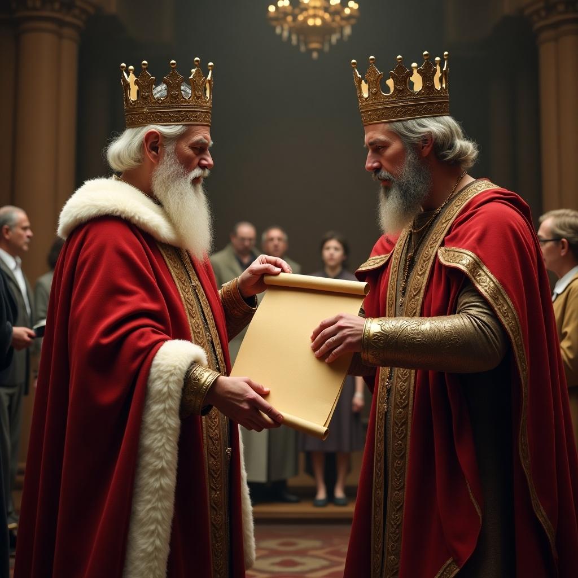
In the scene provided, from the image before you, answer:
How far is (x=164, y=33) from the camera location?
29.9 ft

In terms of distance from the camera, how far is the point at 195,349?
243 cm

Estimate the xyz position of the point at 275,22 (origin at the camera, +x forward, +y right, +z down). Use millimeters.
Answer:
(8641, -142, -2863)

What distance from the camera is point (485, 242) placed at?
2.34 meters

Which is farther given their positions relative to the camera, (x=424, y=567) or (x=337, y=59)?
(x=337, y=59)

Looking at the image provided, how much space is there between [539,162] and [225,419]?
6.89 m

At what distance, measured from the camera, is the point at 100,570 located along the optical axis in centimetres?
225

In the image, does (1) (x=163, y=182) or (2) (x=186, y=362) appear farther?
(1) (x=163, y=182)

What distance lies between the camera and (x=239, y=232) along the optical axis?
7.00 meters

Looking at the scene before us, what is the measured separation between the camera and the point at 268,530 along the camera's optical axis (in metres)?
6.18

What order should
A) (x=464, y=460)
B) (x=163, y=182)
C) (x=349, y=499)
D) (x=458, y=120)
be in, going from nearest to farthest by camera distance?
(x=464, y=460) < (x=163, y=182) < (x=349, y=499) < (x=458, y=120)

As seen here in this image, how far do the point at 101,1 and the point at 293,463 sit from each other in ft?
15.8

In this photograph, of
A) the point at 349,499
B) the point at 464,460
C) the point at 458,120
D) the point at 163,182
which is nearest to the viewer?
the point at 464,460

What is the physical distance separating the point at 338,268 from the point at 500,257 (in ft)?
15.3

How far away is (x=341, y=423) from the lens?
21.8 ft

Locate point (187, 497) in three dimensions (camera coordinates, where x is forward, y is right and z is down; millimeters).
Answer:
(2529, -320, 655)

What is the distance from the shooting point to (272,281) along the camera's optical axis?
2711mm

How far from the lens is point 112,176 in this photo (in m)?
2.89

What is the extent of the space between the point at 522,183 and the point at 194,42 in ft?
13.7

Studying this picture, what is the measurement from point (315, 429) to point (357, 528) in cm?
54

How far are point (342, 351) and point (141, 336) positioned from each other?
1.96 ft

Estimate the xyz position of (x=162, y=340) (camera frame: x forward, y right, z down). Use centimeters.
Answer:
(242, -38, 16)

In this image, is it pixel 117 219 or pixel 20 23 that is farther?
pixel 20 23
